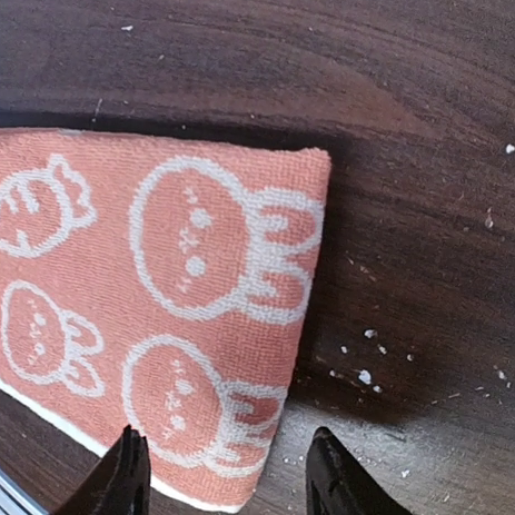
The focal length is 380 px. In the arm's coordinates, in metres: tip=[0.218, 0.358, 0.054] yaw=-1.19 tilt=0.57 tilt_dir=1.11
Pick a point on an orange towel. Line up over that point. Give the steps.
Orange towel: at (119, 278)
Where the gripper would land: (247, 423)
Offset right in the image ≈ -0.040 m
Offset up in the image ≈ 0.046 m
Image right, in the arm's axes = (cos(yaw), sin(yaw)) = (cos(-1.19), sin(-1.19)) = (0.372, -0.928)
Image up, in the arm's axes = (-sin(yaw), cos(yaw)) = (0.928, 0.372)
Move = offset right × image right + offset up × image up = -0.040 × (0.372, -0.928) + 0.046 × (0.928, 0.372) = (0.028, 0.054) m
Target = tip + move = (0.218, 0.358) + (0.028, 0.054) = (0.246, 0.412) m
Length of the move = √(0.028² + 0.054²) = 0.061 m
Already lined up (within 0.02 m)? 0.061 ≥ 0.02, so no
